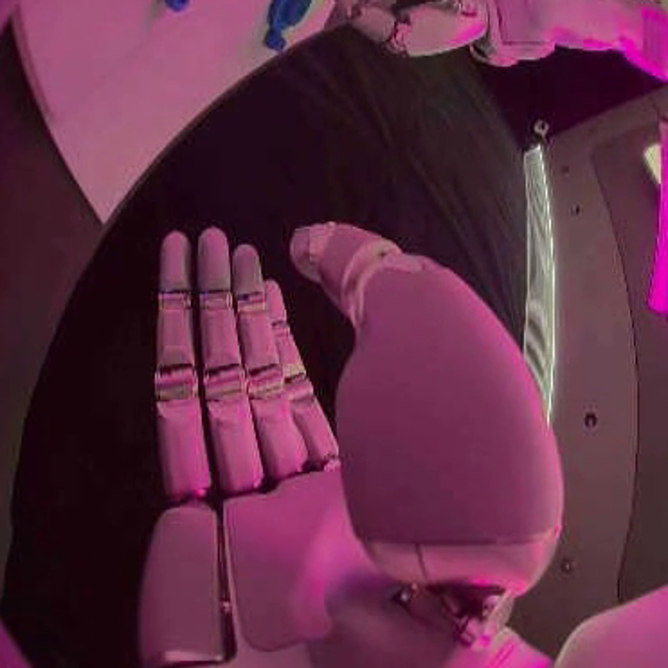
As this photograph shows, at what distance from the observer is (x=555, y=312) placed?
1310 millimetres

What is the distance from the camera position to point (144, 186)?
0.538ft

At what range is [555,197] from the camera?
1.450 m

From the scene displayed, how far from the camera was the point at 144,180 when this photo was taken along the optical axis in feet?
0.535

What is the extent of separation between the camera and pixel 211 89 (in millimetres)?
178

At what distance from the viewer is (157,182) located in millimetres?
172

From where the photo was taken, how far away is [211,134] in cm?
20.2

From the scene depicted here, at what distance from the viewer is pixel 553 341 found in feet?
4.184

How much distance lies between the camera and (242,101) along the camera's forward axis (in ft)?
0.715
